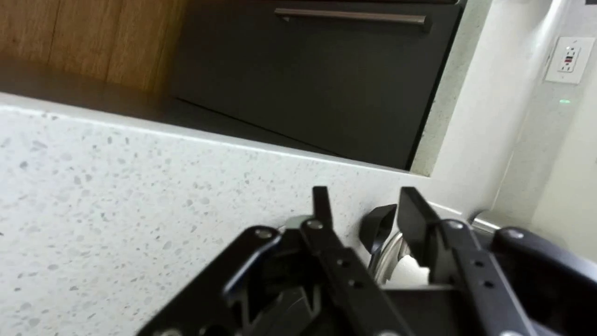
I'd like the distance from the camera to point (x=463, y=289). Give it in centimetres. 8.8 centimetres.
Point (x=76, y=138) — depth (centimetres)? 14.4 centimetres.
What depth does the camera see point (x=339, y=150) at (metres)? 0.622 metres.
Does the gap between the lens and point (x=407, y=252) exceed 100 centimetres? No.
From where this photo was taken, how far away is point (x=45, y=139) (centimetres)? 13.6 centimetres.
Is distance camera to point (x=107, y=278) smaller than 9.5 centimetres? No.
